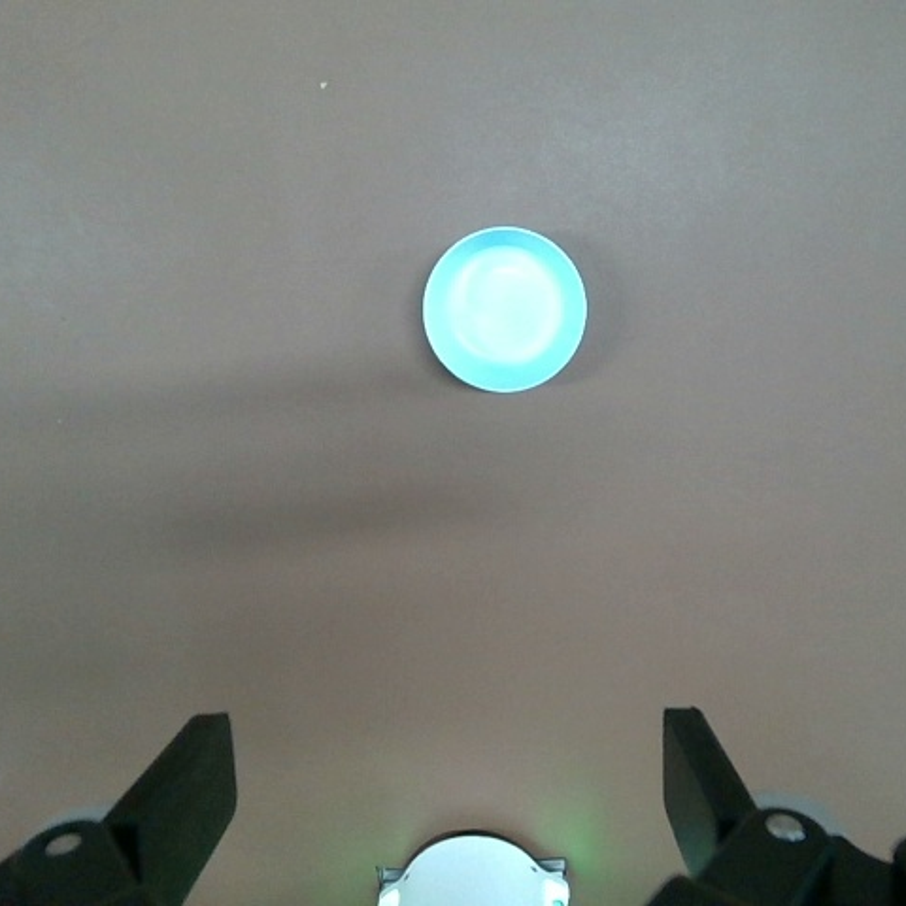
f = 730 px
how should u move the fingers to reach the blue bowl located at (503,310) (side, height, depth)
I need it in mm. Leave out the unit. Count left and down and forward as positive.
-19, -126, +431
